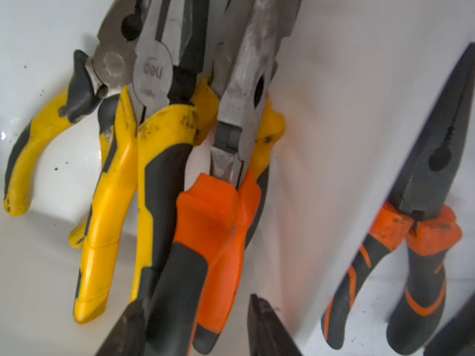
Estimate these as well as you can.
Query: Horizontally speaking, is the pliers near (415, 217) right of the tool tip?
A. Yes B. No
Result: A.
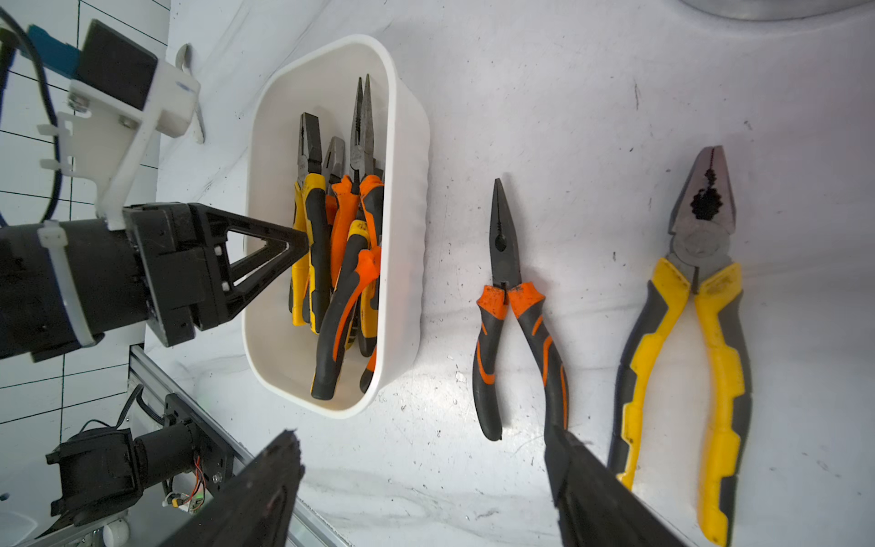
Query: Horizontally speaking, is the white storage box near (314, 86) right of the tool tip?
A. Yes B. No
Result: B.
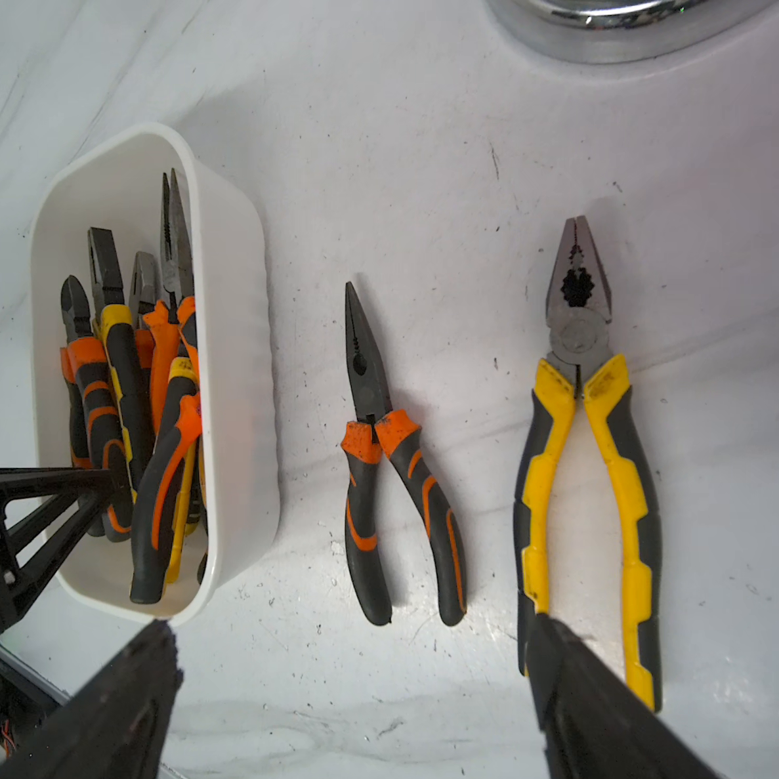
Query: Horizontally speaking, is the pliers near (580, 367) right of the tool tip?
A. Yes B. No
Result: A.
